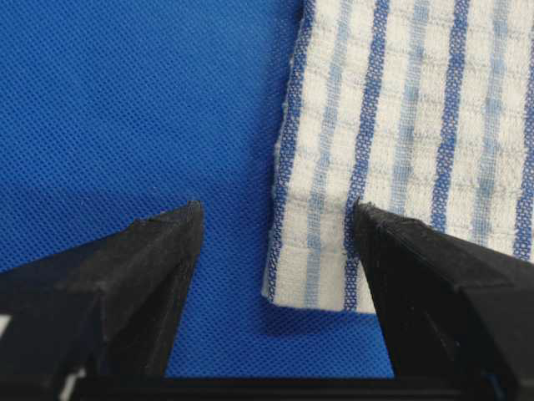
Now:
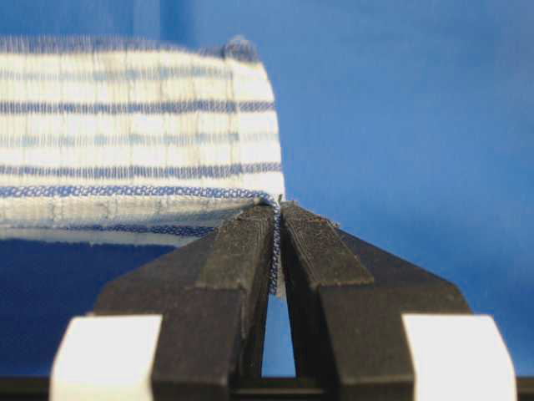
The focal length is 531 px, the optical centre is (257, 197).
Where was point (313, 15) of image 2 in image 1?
out of view
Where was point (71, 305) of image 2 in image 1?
out of view
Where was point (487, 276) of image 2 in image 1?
out of view
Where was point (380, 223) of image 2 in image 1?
out of view
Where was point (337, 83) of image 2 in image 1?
out of view
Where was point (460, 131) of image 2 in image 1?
out of view
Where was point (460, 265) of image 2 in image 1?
out of view
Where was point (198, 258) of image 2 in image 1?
on the gripper
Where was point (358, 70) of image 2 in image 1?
out of view
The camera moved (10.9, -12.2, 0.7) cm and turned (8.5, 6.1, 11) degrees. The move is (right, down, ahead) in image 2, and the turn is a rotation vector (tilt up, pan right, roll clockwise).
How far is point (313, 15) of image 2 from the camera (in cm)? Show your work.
Same point in image 1: out of view, so can't triangulate
Estimated depth ~ 24.4 cm
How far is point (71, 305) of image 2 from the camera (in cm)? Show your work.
Same point in image 1: out of view, so can't triangulate
Estimated depth ~ 19.5 cm
